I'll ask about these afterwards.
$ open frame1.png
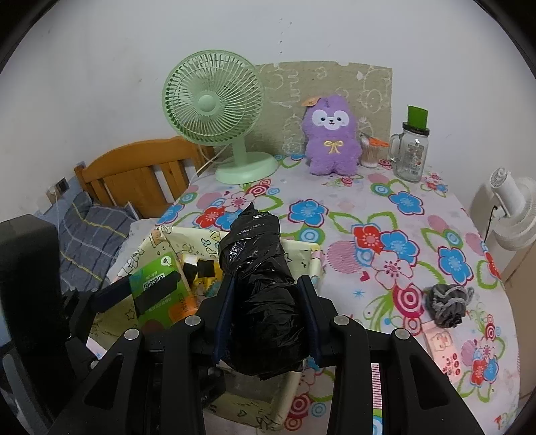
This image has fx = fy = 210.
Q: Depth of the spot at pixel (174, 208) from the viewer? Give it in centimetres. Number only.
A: 45.1
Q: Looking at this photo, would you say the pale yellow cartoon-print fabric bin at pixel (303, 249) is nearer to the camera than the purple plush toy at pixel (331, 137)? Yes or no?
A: Yes
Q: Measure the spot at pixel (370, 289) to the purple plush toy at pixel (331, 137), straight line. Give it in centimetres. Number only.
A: 34.7
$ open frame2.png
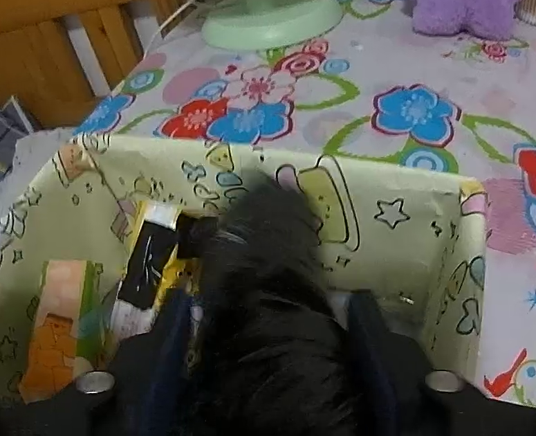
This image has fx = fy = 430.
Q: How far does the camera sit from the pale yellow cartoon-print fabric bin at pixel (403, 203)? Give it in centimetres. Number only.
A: 15.4
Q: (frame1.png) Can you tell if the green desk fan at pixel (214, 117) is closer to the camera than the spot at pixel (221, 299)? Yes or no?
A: No
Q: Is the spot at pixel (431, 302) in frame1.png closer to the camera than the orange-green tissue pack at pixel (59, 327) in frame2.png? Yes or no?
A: No
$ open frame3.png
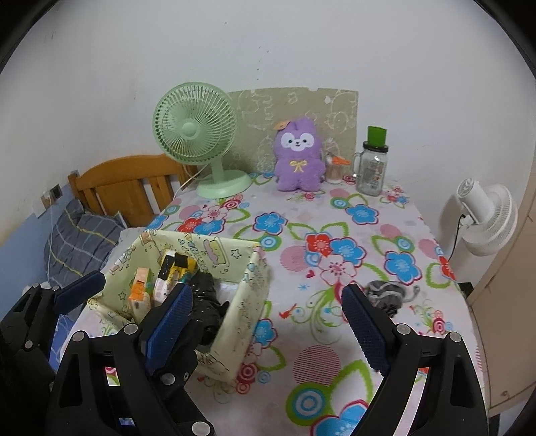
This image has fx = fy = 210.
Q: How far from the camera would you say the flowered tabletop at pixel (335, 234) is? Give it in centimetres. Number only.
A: 39.9
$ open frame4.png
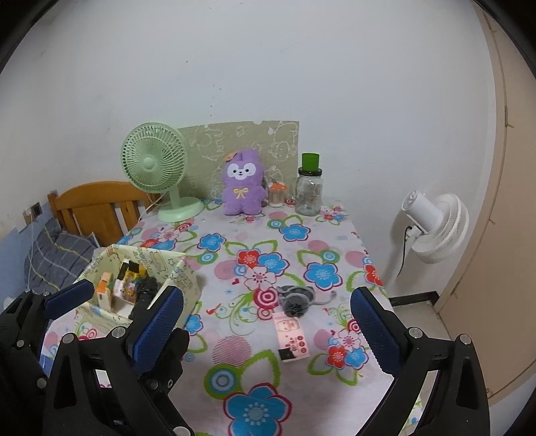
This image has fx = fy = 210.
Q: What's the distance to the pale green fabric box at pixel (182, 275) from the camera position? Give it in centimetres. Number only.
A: 29.8
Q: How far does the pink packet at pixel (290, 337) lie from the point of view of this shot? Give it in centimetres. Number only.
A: 27.7
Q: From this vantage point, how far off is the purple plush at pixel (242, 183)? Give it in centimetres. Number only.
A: 61.8
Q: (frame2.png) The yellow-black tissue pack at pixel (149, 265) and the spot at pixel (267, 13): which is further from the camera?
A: spot at pixel (267, 13)
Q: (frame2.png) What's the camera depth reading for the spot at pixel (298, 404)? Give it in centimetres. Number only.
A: 8.7
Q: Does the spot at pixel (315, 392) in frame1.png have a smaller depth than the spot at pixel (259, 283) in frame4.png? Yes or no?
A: Yes
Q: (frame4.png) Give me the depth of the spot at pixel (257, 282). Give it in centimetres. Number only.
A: 39.4
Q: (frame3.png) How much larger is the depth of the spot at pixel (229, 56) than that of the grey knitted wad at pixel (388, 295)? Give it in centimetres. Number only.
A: 23.2
